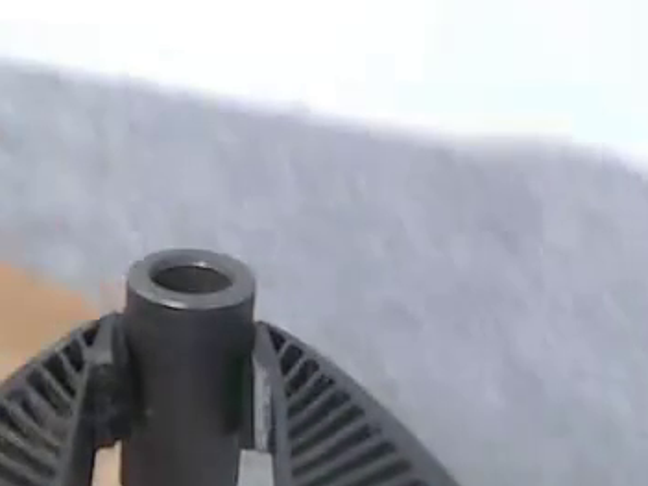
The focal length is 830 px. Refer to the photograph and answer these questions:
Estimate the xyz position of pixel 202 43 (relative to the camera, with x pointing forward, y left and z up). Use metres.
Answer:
(0.324, 0.048, 0.079)

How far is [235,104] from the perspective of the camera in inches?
13.20

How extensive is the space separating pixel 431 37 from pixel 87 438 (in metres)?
0.248

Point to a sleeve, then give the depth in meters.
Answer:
[189,413], 0.116 meters

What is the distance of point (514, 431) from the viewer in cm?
25.1

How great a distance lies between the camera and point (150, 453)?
0.120m

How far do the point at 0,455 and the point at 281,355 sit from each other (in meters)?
0.038

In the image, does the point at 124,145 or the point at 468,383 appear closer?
the point at 468,383

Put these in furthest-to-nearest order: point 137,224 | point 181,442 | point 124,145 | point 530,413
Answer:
point 124,145 > point 137,224 > point 530,413 > point 181,442

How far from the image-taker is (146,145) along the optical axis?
0.309 m

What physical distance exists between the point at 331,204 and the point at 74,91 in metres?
0.115

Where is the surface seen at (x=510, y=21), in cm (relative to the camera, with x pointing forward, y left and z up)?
(31.1, -6.9, 8.2)

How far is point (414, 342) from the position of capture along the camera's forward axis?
26.6cm

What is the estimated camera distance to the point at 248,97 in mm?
340

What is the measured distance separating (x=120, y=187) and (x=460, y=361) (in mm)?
129

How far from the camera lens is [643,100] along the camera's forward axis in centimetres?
33.2

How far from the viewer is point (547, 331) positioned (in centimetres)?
28.0
